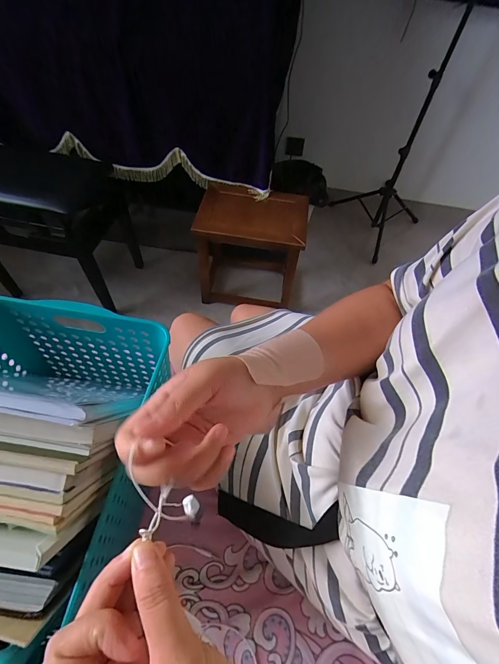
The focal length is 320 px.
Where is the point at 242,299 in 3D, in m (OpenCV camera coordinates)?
(-0.029, -0.139, 1.387)

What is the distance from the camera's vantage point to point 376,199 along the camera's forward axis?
1588mm

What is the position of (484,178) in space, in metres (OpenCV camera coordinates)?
(1.209, -0.787, 1.641)

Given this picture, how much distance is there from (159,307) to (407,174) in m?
1.305

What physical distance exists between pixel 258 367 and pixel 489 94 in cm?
183.7

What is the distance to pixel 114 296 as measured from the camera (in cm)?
135.2

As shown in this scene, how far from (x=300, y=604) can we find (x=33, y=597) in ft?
1.101

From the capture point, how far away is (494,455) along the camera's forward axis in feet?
0.583

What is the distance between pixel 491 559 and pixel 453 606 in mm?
29

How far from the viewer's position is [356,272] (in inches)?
67.02

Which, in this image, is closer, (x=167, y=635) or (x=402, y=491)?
(x=167, y=635)

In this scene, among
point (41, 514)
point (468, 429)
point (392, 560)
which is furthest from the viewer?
point (41, 514)

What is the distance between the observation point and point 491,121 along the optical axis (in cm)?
145.9

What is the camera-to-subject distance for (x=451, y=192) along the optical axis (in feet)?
5.474

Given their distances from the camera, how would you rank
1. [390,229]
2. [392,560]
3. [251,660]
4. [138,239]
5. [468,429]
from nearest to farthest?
[392,560] < [468,429] < [251,660] < [138,239] < [390,229]

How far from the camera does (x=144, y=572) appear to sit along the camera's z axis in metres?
0.175

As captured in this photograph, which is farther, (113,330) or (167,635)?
(113,330)

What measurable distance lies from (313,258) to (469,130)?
35.09 inches

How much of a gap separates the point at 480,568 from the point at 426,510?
36 mm

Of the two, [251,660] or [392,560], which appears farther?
[251,660]

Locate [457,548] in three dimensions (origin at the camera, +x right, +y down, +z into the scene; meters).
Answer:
(0.104, 0.108, 0.160)

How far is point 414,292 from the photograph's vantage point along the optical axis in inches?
13.10

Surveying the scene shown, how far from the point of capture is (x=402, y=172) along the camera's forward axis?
146.8cm
